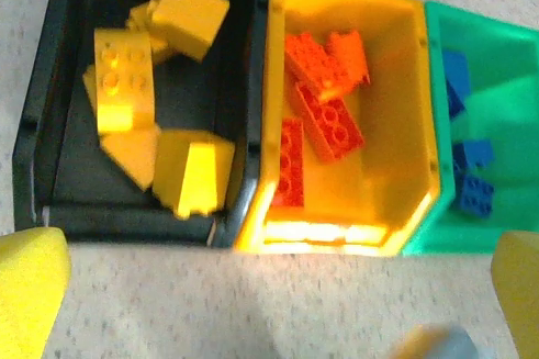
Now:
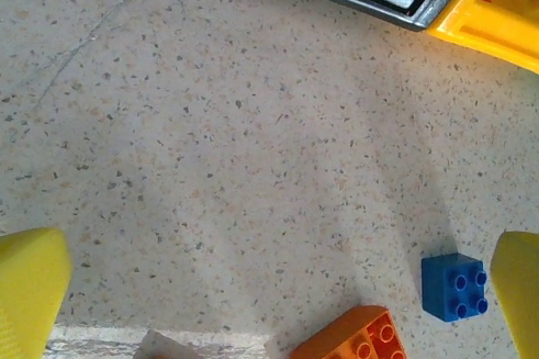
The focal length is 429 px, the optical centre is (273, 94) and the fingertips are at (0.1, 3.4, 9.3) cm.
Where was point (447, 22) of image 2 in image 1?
[247, 241]
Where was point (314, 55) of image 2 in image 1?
[136, 284]
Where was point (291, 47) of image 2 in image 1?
[112, 282]
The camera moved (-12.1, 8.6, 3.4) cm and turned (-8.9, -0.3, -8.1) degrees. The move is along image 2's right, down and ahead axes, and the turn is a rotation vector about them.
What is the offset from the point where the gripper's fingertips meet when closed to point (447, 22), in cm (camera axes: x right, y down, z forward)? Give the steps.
Match in image 1: (247, 241)
Lens distortion: small
With the camera's turn undone = (247, 241) rotated by (8.9, 0.3, 8.1) degrees = (235, 165)
Shift in x = 235 - 447 = -212 px
Pixels from centre = 235 - 273 = -38 px
Depth = (focal length * move right - pixels from centre * move ahead) / shift = (429 * (-12.1) - (-38) * 3.4) / (-212) = (-5190.9 - (-129.2)) / (-212) = -5061.7 / (-212) = 23.9 cm
Right of the camera = (x - centre x) * depth / focal length = (447 - 273) * 23.9 / 429 = 9.7 cm
Down from the camera = (y - centre y) * depth / focal length = (22 - 94) * 23.9 / 429 = -4.0 cm
Offset = (right, down, depth) - fingertips = (9.7, -4.0, 23.9) - (0.1, 3.4, 9.3) = (9.6, -7.4, 14.6) cm
Between the fingers? no
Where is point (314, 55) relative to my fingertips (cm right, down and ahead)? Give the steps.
Match in image 1: (136, 284)
Lens distortion: small
With the camera's turn undone = (136, 284) rotated by (8.9, 0.3, 8.1) degrees = (126, 189)
Shift in x = 126 - 314 = -188 px
Pixels from centre = 126 - 273 = -147 px
Depth = (focal length * move right - pixels from centre * move ahead) / shift = (429 * (-12.1) - (-147) * 3.4) / (-188) = (-5190.9 - (-499.8)) / (-188) = -4691.1 / (-188) = 25.0 cm
Right of the camera = (x - centre x) * depth / focal length = (314 - 273) * 25.0 / 429 = 2.4 cm
Down from the camera = (y - centre y) * depth / focal length = (55 - 94) * 25.0 / 429 = -2.3 cm
Offset = (right, down, depth) - fingertips = (2.4, -2.3, 25.0) - (0.1, 3.4, 9.3) = (2.3, -5.7, 15.7) cm
Between the fingers? no
